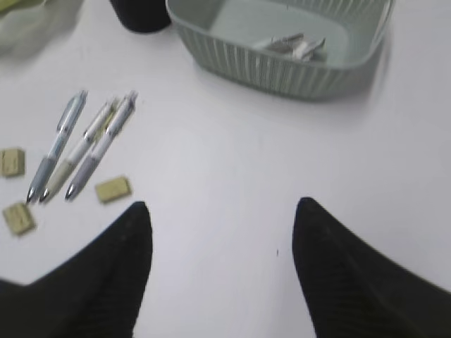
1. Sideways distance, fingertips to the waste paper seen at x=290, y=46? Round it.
Right: 8cm.
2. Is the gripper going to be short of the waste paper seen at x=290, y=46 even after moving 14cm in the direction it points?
Yep.
